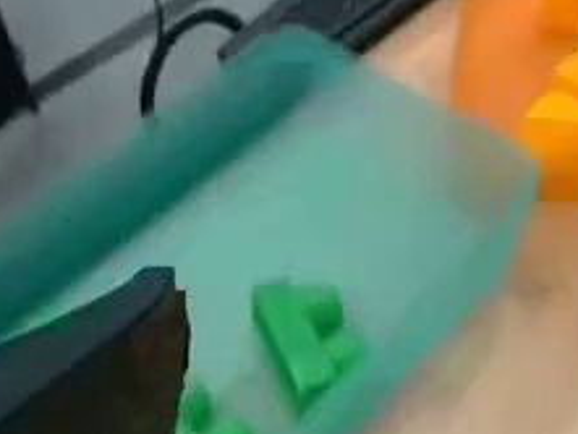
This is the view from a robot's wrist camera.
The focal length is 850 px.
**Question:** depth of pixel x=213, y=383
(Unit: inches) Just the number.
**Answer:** 16.5

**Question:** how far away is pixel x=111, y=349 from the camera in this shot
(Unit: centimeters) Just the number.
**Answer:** 9.0

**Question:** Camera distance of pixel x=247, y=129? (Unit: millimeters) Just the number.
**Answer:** 512

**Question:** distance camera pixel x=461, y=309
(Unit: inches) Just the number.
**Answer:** 16.9

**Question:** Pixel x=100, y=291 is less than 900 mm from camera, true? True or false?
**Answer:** True.

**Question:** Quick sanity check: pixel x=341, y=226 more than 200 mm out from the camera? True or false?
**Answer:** True.

